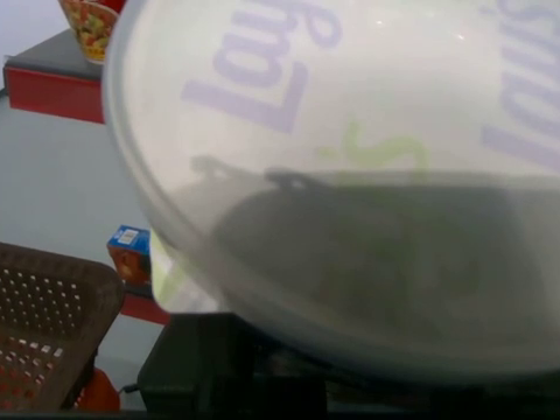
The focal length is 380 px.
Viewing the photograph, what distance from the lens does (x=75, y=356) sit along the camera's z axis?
0.243 meters

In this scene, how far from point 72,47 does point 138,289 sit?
0.428 meters

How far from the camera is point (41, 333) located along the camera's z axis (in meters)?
0.316

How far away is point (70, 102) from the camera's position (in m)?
0.391

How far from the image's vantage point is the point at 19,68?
39.4cm

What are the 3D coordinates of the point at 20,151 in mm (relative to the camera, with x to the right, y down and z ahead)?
(-949, -216, 1479)

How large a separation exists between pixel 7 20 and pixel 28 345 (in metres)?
1.816

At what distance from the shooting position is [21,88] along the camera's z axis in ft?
1.307

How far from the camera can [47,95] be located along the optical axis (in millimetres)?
394

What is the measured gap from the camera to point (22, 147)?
4.889ft

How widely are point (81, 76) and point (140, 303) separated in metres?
0.427

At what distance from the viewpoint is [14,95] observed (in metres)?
0.403

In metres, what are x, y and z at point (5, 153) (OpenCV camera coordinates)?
(-0.991, -0.204, 1.462)

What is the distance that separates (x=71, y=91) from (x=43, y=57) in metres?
0.051

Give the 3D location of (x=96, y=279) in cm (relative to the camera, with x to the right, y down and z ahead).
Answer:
(-12.8, 4.9, 27.9)

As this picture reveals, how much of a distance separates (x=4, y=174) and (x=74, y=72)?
4.133 feet

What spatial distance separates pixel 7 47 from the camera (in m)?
1.665

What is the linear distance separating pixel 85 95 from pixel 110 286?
0.206 metres
